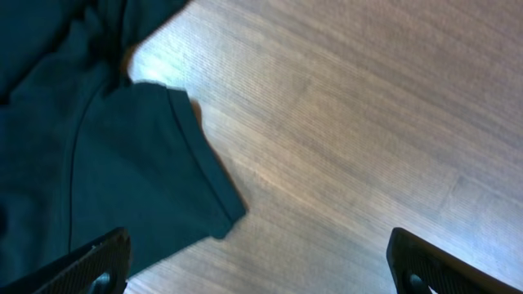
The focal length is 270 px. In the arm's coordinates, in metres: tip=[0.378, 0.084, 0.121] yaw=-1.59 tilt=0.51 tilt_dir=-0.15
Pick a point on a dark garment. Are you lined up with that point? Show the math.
Dark garment: pixel (109, 166)
Going straight down, the gripper lands at: (249, 194)
Offset right in the image ≈ -0.109 m
Offset up in the image ≈ 0.024 m
Image right, in the arm's axes = (cos(yaw), sin(yaw)) = (cos(-1.59), sin(-1.59)) = (-0.019, -1.000)
Image up, in the arm's axes = (-sin(yaw), cos(yaw)) = (1.000, -0.019)
Move = offset right × image right + offset up × image up = -0.109 × (-0.019, -1.000) + 0.024 × (1.000, -0.019) = (0.026, 0.109) m
Target = tip + move = (0.378, 0.084) + (0.026, 0.109) = (0.404, 0.193) m
Distance to move = √(0.026² + 0.109²) = 0.112 m
Lined up (within 0.02 m)? 0.112 ≥ 0.02, so no
